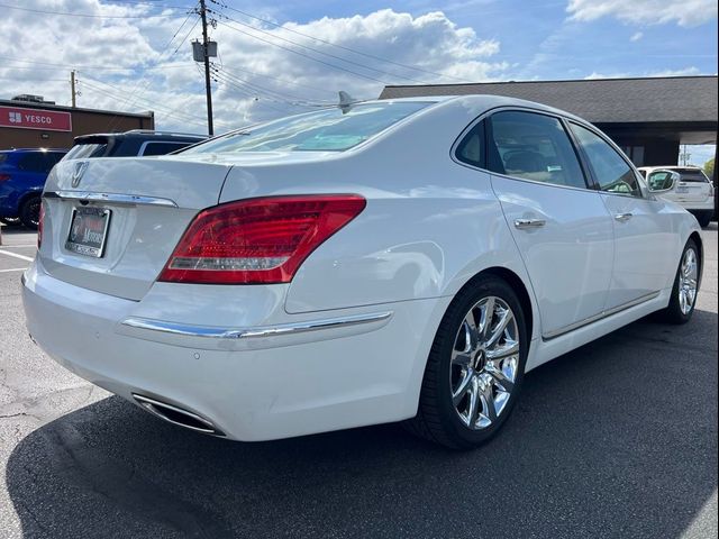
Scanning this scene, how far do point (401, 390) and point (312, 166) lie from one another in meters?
0.91

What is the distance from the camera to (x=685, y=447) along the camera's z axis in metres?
2.89

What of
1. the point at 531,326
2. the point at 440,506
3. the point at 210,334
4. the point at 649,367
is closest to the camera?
the point at 210,334

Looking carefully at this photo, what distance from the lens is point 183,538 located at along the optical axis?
2152 mm

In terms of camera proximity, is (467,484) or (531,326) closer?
(467,484)

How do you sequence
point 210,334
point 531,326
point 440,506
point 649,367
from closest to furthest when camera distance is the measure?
1. point 210,334
2. point 440,506
3. point 531,326
4. point 649,367

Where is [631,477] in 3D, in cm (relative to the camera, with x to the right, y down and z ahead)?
(115, 88, 260)

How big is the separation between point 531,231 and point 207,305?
1.65 m

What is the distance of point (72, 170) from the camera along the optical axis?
2.69 metres

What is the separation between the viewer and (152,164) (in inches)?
91.1

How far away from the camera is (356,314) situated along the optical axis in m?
2.17

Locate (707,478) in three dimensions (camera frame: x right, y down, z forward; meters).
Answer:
(1.47, 0.89, 2.61)

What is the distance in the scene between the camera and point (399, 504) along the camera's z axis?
238cm

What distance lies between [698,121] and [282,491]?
80.0 feet

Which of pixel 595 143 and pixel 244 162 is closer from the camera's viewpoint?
pixel 244 162

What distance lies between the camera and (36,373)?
150 inches

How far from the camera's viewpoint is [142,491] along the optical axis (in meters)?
2.46

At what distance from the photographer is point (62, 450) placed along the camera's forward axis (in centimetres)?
280

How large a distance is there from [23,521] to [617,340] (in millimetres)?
4003

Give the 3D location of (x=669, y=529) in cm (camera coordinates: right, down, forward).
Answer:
(112, 94, 224)

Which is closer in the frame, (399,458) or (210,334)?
(210,334)

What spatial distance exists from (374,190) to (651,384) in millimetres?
2414

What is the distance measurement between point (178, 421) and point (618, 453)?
6.39 ft
